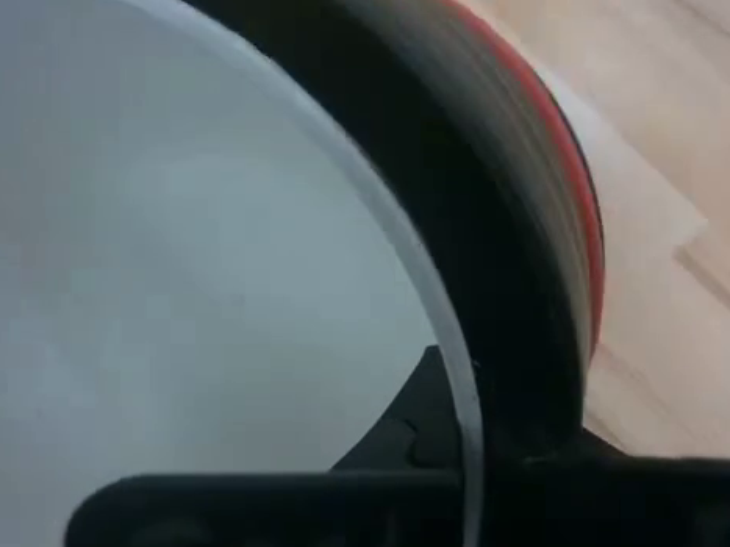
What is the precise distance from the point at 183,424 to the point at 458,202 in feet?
0.381

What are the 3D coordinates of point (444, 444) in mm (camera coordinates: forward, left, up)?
(65, -10, -22)

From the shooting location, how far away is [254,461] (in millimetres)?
147

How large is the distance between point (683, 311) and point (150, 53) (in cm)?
22.5

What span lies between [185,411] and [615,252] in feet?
0.614

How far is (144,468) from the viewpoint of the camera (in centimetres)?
15.5

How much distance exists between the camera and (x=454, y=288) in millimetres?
75

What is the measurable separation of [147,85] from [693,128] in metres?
0.209

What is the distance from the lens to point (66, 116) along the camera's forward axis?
0.126 meters

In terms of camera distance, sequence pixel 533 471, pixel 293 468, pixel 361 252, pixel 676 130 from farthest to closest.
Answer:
1. pixel 676 130
2. pixel 293 468
3. pixel 361 252
4. pixel 533 471

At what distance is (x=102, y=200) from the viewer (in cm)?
13.7

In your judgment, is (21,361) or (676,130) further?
(676,130)

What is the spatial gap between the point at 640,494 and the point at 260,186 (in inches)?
4.22

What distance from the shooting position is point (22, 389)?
0.154m

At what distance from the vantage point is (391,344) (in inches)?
4.90

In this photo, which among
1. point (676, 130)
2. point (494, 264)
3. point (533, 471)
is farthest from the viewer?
point (676, 130)

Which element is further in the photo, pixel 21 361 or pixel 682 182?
pixel 682 182

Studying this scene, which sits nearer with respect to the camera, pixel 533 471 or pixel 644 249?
pixel 533 471

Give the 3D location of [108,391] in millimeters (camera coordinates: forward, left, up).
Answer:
(155, 76, -35)

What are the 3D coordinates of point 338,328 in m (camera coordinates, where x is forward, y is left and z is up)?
(0.130, 0.007, -0.014)

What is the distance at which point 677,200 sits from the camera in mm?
212

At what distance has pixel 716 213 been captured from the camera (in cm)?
20.7

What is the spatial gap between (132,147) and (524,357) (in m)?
0.106
